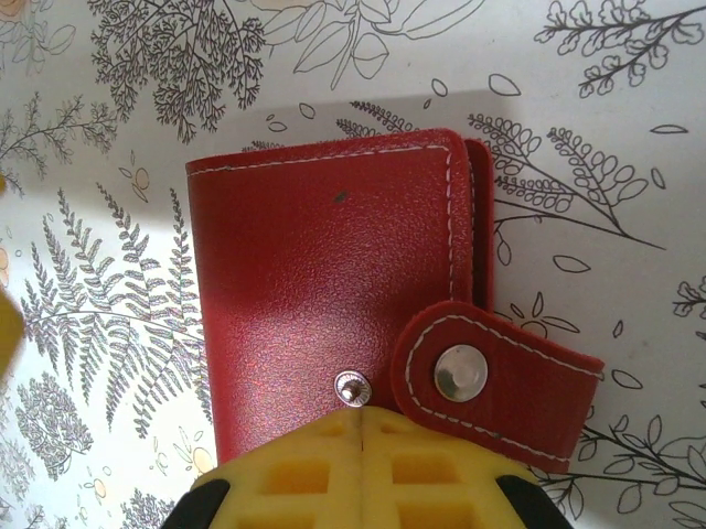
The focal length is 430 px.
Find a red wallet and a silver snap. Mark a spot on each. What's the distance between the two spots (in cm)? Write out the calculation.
Red wallet: pixel (344, 252), depth ≈ 8.5 cm
Silver snap: pixel (461, 366), depth ≈ 7.1 cm
Gap in the image plane ≈ 2.7 cm
Depth gap = 8.5 − 7.1 = 1.4 cm
Straight-line distance = √(gap in the image plane² + depth gap²) = √(2.7² + 1.4²) = 3.0 cm
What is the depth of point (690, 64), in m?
0.069
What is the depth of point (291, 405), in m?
0.098
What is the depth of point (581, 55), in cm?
7.6
